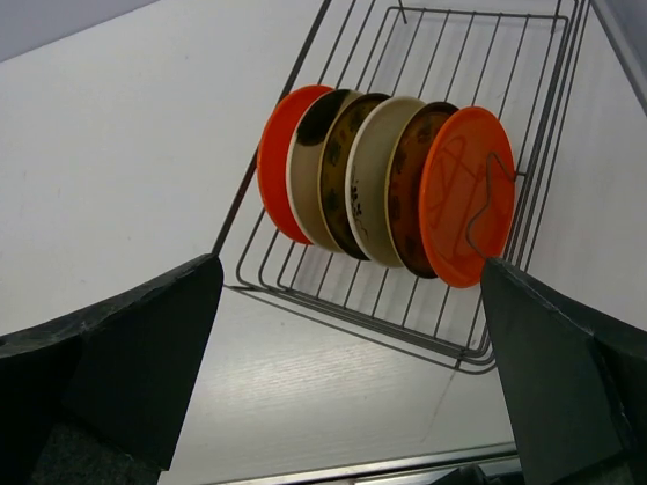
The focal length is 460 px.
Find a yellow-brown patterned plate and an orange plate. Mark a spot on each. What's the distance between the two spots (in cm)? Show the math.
Yellow-brown patterned plate: pixel (339, 139), depth ≈ 36.0 cm
Orange plate: pixel (453, 195), depth ≈ 35.8 cm
Offset in the image plane ≈ 9.9 cm
Depth offset = 36.0 - 35.8 = 0.2 cm
Total distance = √(offset in the image plane² + depth offset²) = √(9.9² + 0.2²) = 9.9 cm
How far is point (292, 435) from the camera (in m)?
0.42
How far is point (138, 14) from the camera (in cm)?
72.6
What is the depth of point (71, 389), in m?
0.07
